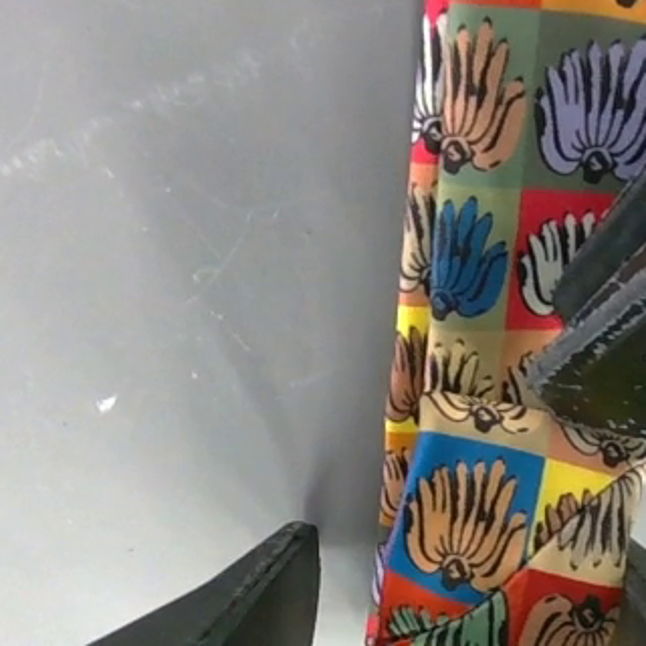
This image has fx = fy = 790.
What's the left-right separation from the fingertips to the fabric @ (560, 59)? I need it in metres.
0.014 m right
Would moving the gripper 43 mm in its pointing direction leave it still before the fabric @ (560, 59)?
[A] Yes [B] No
[B]
